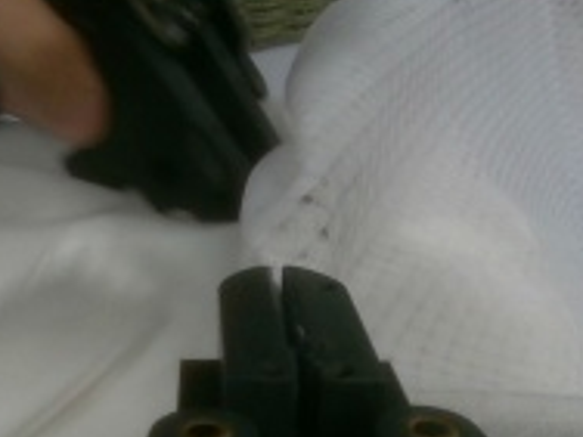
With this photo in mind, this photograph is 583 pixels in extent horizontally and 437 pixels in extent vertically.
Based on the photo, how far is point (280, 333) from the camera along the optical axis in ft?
0.292

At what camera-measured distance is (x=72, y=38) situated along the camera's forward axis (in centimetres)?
16.0

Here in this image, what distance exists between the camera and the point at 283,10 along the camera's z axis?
0.387 metres

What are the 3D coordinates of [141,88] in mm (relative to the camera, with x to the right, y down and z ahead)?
(-38, -33, 171)

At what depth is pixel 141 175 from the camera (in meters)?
0.189

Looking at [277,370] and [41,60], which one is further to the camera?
[41,60]

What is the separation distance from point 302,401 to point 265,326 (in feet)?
0.041

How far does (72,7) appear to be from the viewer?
157mm

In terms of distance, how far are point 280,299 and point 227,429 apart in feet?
0.123

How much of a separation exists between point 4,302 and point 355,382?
146 millimetres

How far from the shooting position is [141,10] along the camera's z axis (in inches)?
6.44

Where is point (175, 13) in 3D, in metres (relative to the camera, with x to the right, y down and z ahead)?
(-0.029, -0.051, 0.170)

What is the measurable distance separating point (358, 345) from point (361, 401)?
0.010m

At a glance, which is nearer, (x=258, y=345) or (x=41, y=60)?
(x=258, y=345)

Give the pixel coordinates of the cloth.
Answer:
(485, 184)

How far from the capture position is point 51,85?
0.157 metres

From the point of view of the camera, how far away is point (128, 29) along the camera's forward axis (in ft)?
0.532
